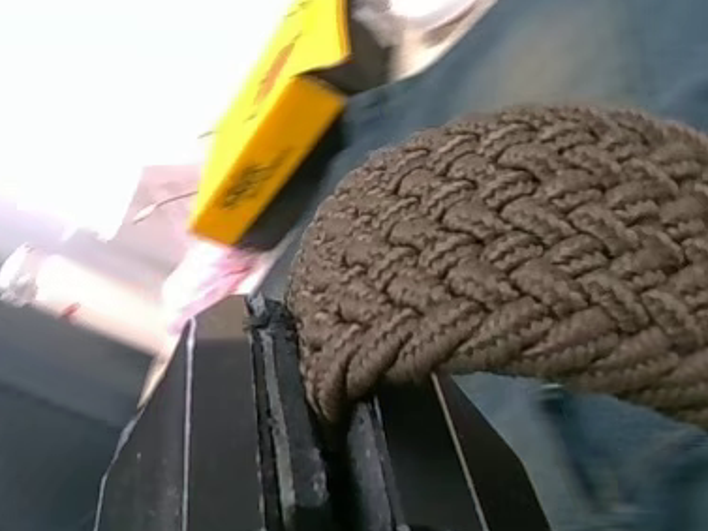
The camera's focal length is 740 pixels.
1. Can you tell if pixel (72, 301) is closer to the camera than the braided belt at pixel (560, 256)? (Y/N)
N
2. Can you tell if pixel (562, 462) is closer to the camera than pixel (507, 323)? (Y/N)
N
3. Can you tell if pixel (382, 486) is closer to the camera than pixel (393, 94)? (Y/N)
Y
